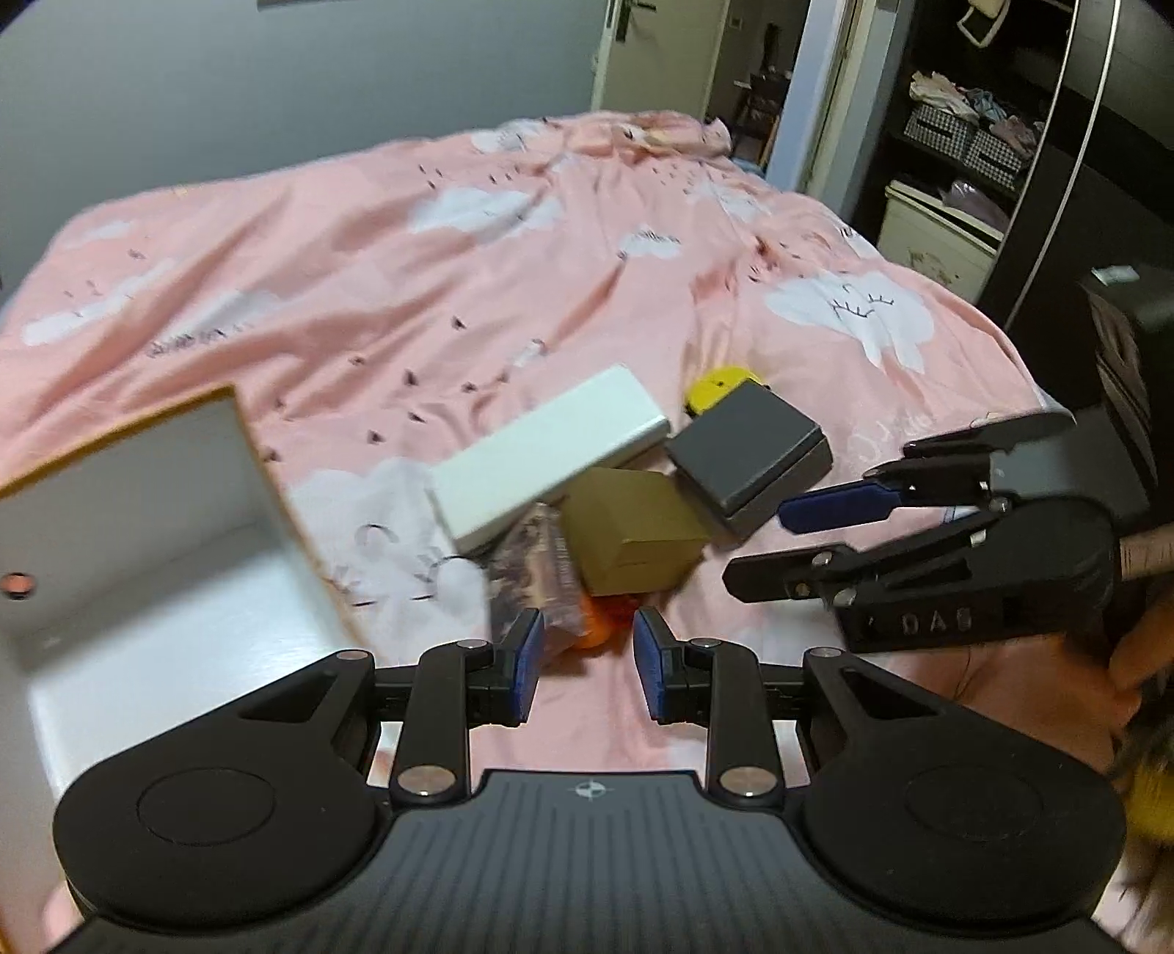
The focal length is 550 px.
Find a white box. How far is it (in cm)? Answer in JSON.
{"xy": [596, 425], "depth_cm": 33.7}
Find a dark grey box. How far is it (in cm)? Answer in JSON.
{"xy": [752, 452], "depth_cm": 29.2}
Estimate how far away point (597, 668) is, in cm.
29.8
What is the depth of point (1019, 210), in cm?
121.8
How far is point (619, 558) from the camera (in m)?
0.271
